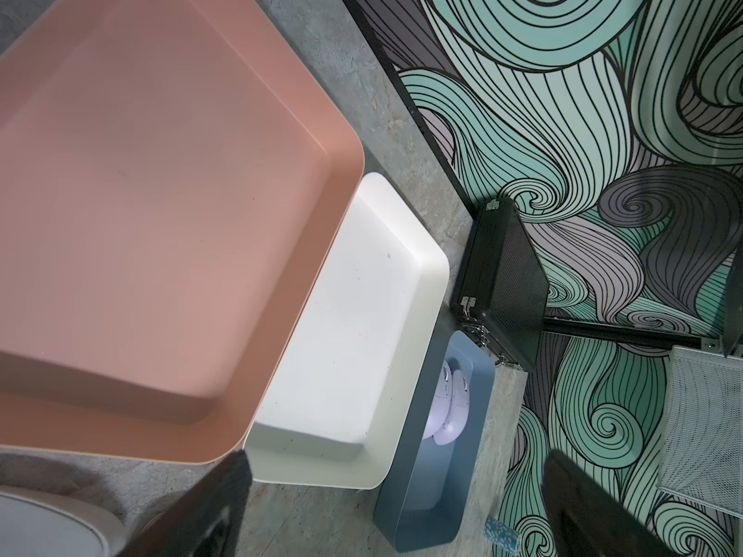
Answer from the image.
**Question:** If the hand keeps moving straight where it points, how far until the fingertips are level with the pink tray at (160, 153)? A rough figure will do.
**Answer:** 16 centimetres

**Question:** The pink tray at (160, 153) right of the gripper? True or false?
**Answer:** False

